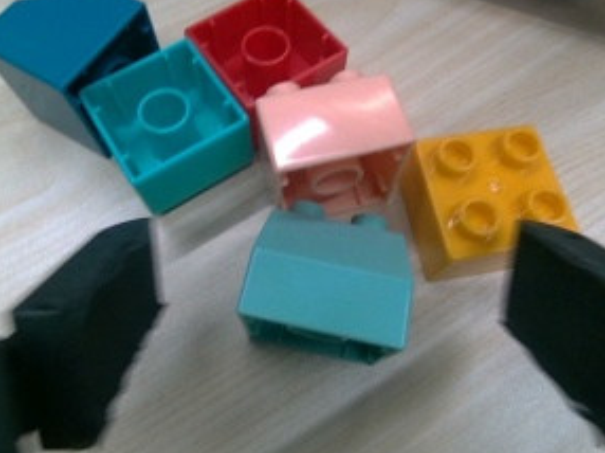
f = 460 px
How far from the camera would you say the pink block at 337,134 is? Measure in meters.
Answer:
Around 0.100 meters.
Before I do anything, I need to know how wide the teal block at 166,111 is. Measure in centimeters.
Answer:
Close to 3.1 centimeters.
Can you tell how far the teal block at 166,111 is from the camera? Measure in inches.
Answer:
I'd estimate 4.6 inches.
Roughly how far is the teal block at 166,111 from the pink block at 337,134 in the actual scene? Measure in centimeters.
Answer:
roughly 4.7 centimeters
